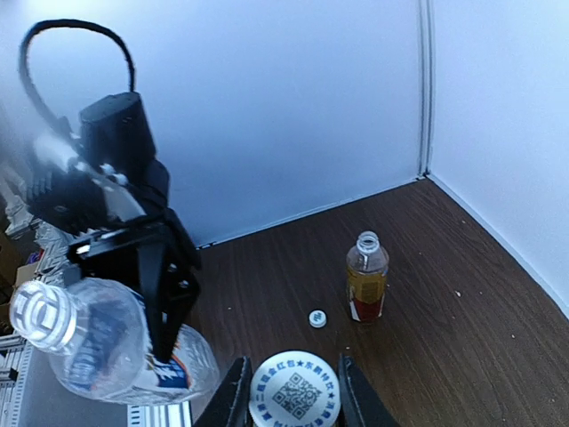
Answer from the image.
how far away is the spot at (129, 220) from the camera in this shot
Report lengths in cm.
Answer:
20.1 cm
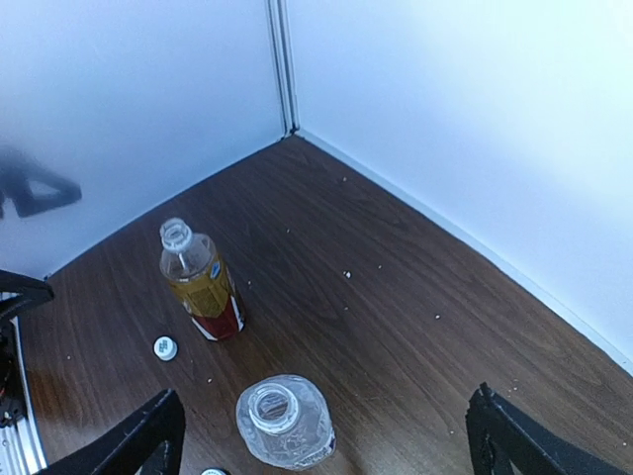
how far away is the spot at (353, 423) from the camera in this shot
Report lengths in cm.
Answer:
33.7 cm
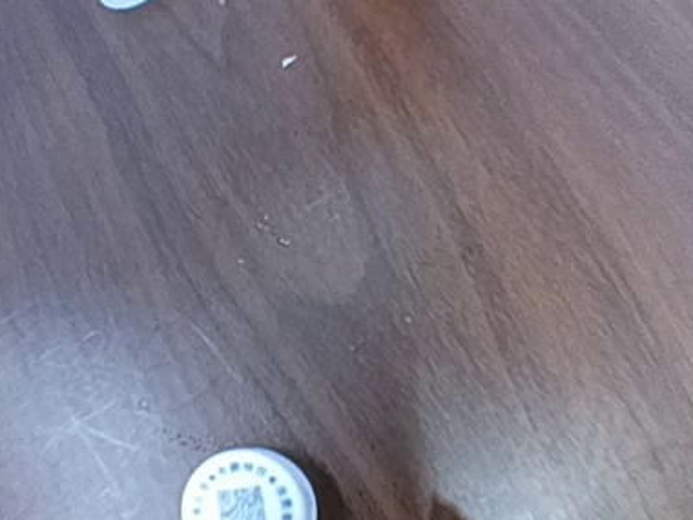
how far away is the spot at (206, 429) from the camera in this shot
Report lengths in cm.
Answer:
14.8 cm
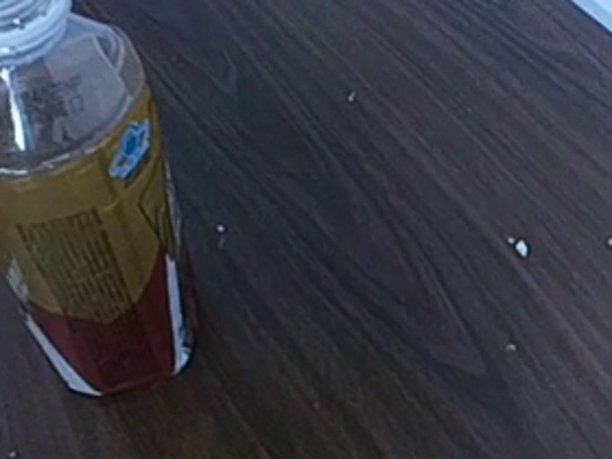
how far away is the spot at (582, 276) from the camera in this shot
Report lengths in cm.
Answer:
33.2 cm
